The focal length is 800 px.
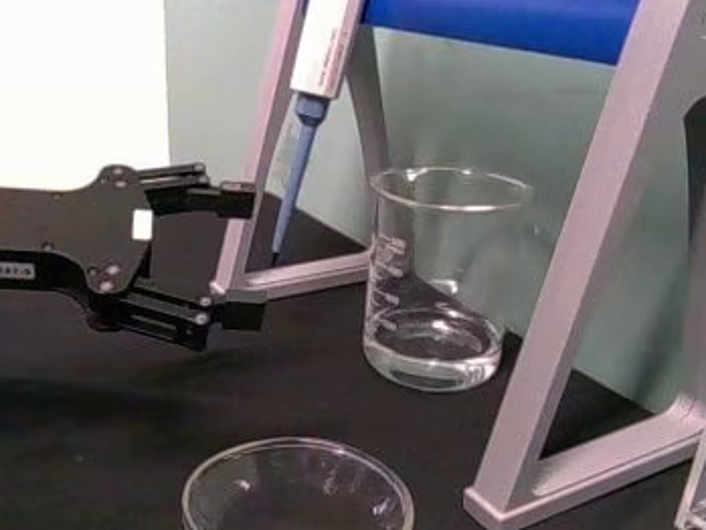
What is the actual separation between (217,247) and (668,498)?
16.47 inches

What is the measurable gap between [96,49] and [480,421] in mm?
793

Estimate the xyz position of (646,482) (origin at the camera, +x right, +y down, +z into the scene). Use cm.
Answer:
(14.8, 11.1, 41.8)

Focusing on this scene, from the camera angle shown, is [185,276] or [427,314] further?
[185,276]

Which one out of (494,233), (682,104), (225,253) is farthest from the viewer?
(225,253)

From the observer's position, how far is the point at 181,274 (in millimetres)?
636

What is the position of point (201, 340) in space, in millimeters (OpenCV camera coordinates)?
(-64, 32, 331)

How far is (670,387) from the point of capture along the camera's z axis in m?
0.48

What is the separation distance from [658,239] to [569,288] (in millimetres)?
149

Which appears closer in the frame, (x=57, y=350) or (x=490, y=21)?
(x=490, y=21)

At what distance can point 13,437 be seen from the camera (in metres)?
0.40

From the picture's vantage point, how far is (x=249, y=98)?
883 millimetres

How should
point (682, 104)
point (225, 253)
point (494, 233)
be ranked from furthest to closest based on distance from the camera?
point (225, 253) → point (494, 233) → point (682, 104)

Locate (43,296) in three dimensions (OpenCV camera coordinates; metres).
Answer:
(-0.232, 0.023, 0.575)

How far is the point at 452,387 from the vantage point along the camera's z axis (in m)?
0.49

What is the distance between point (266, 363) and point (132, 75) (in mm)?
690

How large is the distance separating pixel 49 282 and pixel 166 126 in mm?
811

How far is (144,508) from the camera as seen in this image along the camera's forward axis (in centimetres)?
36.0

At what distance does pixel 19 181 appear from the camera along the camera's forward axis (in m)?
1.04

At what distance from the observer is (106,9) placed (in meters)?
1.02

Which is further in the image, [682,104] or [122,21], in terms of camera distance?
[122,21]

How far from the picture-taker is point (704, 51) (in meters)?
0.33

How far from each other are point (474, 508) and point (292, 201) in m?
0.24
